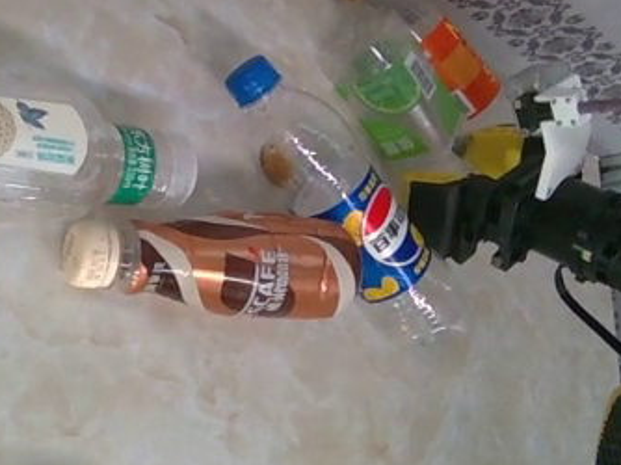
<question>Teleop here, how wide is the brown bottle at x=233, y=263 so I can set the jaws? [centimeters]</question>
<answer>4.9 centimeters.</answer>
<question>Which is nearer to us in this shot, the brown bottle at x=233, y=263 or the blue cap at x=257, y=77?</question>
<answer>The brown bottle.</answer>
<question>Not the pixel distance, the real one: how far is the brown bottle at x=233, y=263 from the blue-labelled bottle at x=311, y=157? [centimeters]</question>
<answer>11.2 centimeters.</answer>
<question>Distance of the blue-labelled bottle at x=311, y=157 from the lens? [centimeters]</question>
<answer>46.0 centimeters.</answer>
